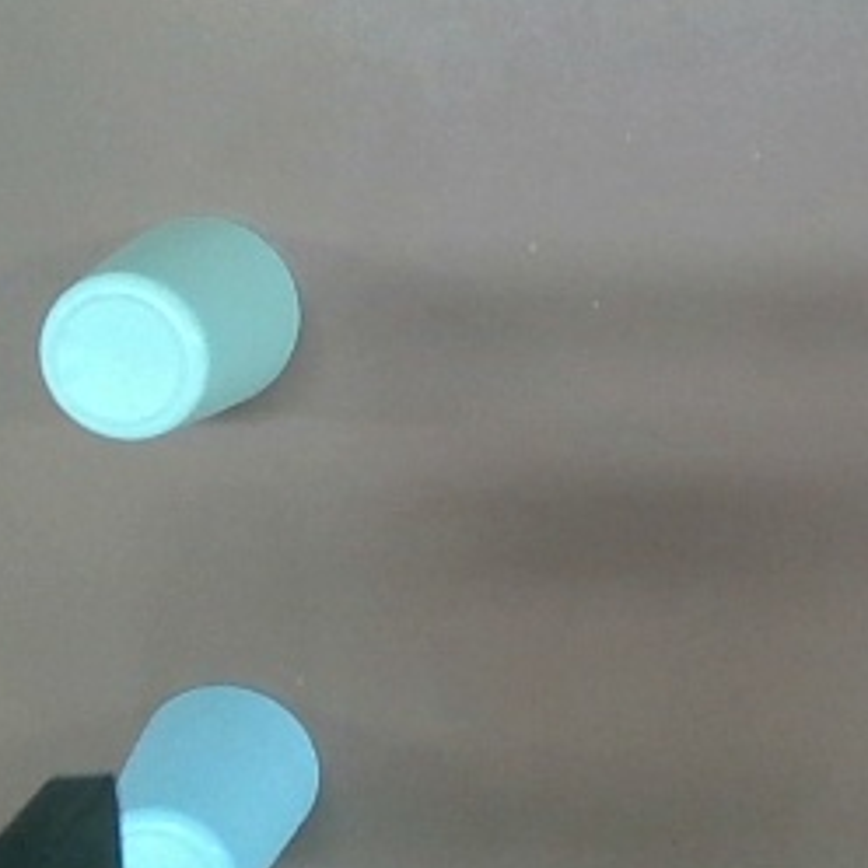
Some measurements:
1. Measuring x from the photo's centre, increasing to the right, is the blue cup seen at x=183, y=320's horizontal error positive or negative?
negative
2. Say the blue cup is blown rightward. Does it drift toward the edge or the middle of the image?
the middle
